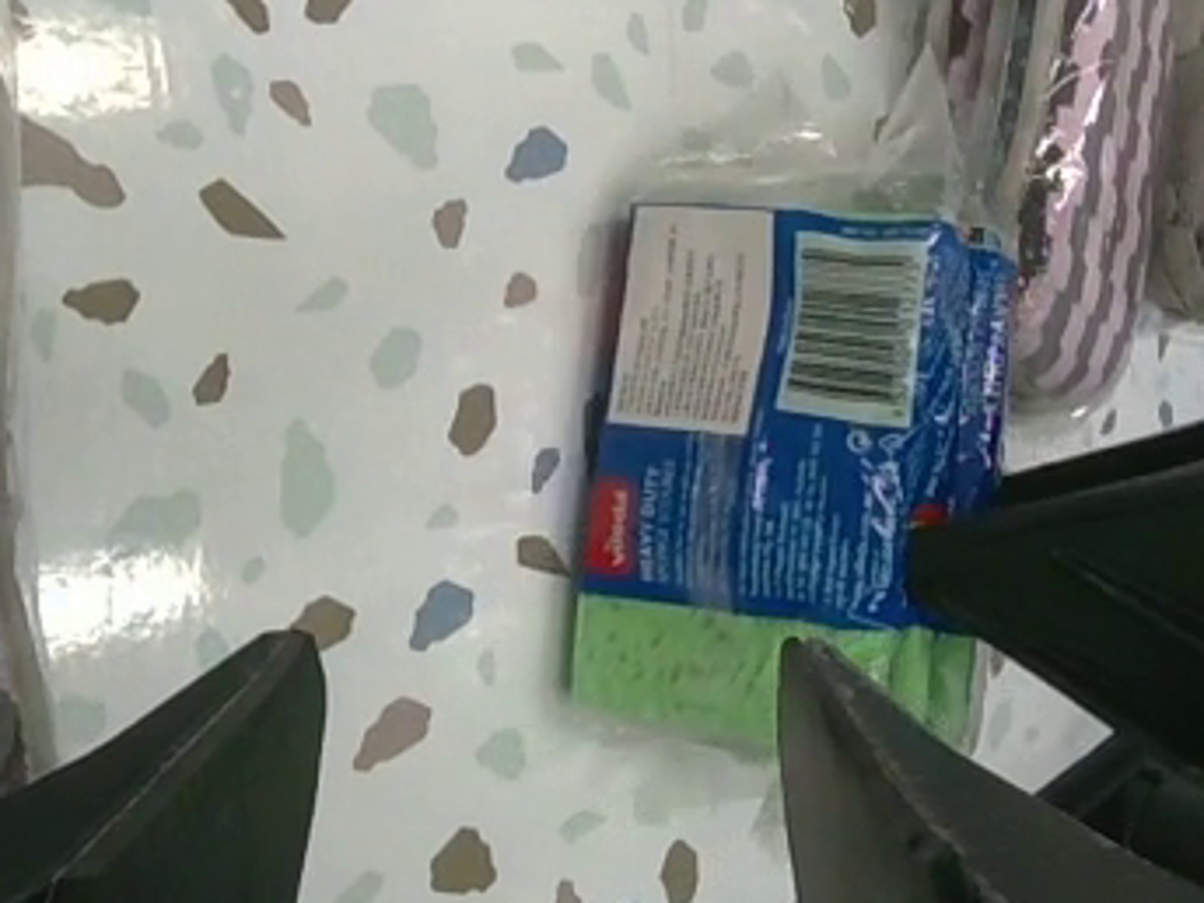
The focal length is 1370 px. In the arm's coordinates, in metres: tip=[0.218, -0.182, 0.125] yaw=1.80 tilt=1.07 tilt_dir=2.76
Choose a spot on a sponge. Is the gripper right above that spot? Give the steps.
Sponge: at (680, 666)
Where the gripper would land: (64, 555)
Offset right in the picture ≈ 0.128 m
Offset up in the picture ≈ -0.034 m
Picture right, in the arm's axes = (cos(yaw), sin(yaw)) = (cos(1.80), sin(1.80)) = (-0.227, 0.974)
Picture up, in the arm's axes = (-sin(yaw), cos(yaw)) = (-0.974, -0.227)
Move = offset right × picture right + offset up × picture up = 0.128 × (-0.227, 0.974) + (-0.034) × (-0.974, -0.227) = (0.004, 0.132) m
Target = tip + move = (0.218, -0.182) + (0.004, 0.132) = (0.222, -0.050) m
Length of the move = √(0.004² + 0.132²) = 0.132 m
Lined up (within 0.02 m)? 0.132 ≥ 0.02, so no
